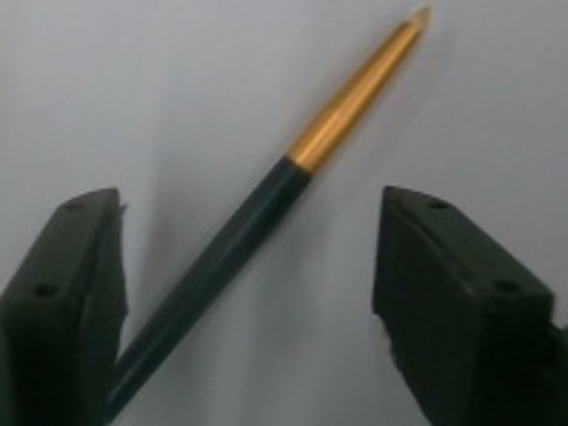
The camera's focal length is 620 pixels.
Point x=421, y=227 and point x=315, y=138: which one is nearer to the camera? point x=421, y=227
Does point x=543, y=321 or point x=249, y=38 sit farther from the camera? point x=249, y=38
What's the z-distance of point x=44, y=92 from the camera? about 124 mm
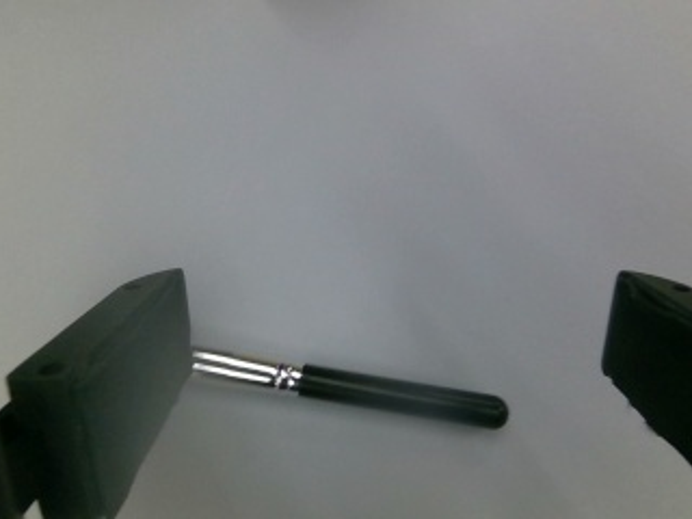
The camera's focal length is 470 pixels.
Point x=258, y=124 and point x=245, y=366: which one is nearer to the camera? point x=245, y=366
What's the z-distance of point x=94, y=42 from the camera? about 225 mm
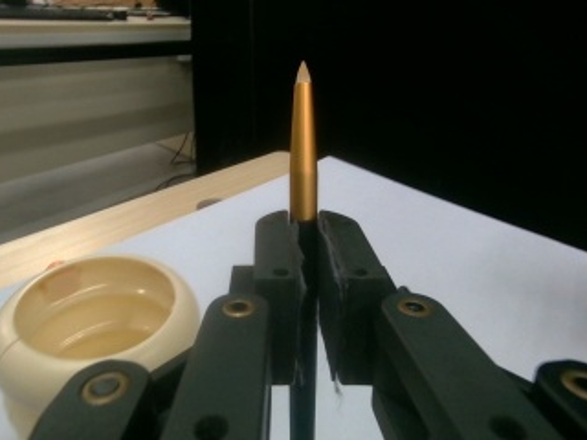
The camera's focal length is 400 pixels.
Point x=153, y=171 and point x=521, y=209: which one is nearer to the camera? point x=521, y=209
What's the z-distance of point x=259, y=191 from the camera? about 551 mm
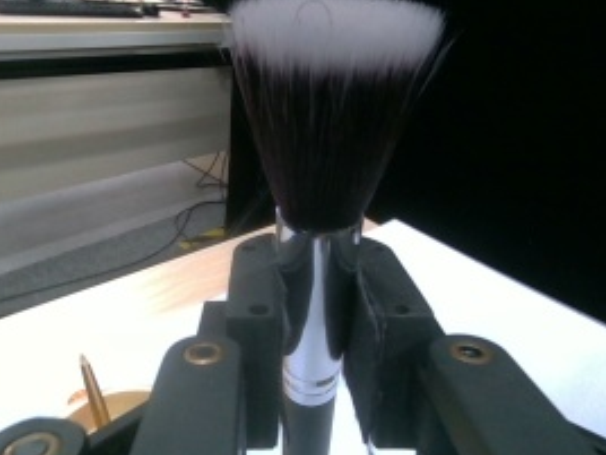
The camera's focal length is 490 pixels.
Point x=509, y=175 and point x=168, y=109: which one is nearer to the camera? point x=509, y=175
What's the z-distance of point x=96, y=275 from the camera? about 1580 mm
